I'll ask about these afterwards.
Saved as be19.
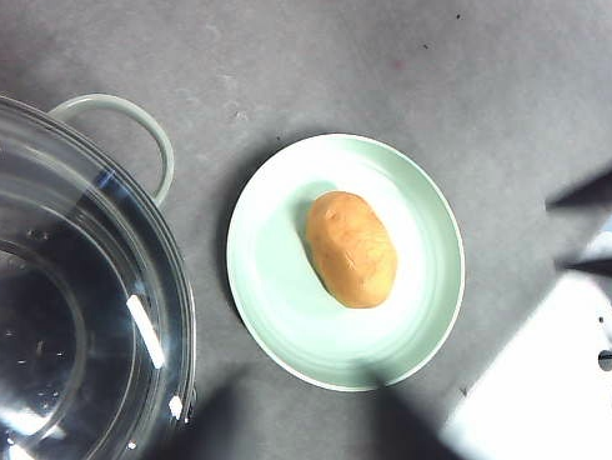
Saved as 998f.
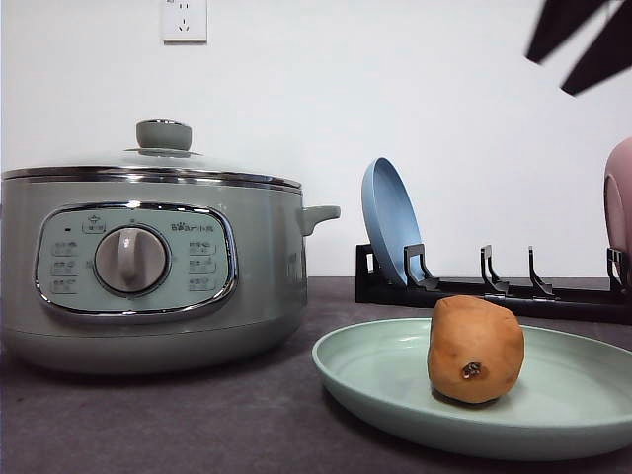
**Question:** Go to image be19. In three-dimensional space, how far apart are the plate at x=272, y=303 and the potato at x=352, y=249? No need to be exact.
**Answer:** 78 millimeters

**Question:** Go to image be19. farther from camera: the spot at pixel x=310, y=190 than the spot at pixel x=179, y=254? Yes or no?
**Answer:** yes

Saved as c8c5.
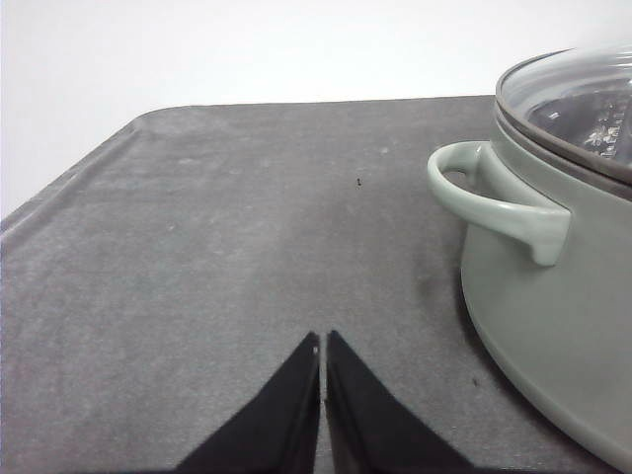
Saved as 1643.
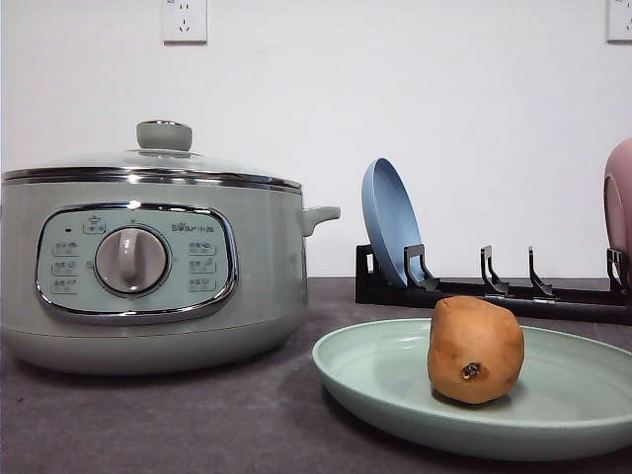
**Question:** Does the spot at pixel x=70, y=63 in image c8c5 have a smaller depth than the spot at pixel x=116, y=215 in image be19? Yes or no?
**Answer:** no

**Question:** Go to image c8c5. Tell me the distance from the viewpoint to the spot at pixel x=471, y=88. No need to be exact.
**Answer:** 705 millimeters

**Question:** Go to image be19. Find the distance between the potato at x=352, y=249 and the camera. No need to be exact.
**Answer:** 414 millimeters

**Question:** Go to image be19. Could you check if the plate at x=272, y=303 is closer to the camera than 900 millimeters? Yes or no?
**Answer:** yes

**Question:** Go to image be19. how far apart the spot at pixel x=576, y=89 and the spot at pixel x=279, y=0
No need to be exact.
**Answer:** 321 millimeters

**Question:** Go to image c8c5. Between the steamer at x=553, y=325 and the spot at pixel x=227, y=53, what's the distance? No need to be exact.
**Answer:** 646 millimeters

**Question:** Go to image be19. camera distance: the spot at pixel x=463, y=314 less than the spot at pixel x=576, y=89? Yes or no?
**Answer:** yes

